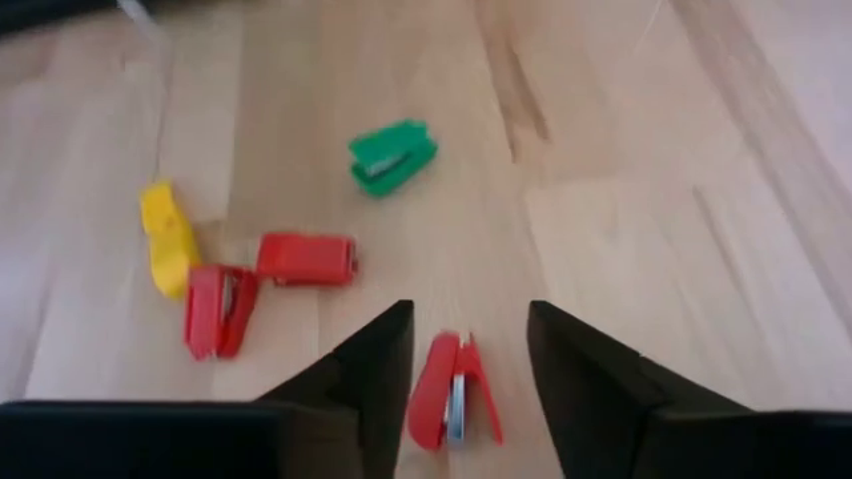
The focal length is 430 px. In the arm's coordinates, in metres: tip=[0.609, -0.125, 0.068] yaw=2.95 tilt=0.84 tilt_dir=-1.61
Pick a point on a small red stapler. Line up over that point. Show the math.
Small red stapler: at (453, 391)
Spot straight below the gripper: (482, 359)
Offset right in the picture ≈ -0.010 m
Offset up in the picture ≈ -0.010 m
Picture right, in the arm's axes = (cos(yaw), sin(yaw)) = (cos(2.95), sin(2.95)) = (-0.982, 0.190)
Picture up, in the arm's axes = (-sin(yaw), cos(yaw)) = (-0.190, -0.982)
Move = offset right * picture right + offset up * picture up = -0.010 * (-0.982, 0.190) + (-0.010) * (-0.190, -0.982) = (0.012, 0.008) m
Target = tip + move = (0.609, -0.125) + (0.012, 0.008) = (0.621, -0.117) m
Distance to move = sqrt(0.012^2 + 0.008^2) = 0.014 m
Lined up already (within 0.02 m)? 0.014 < 0.02, so yes
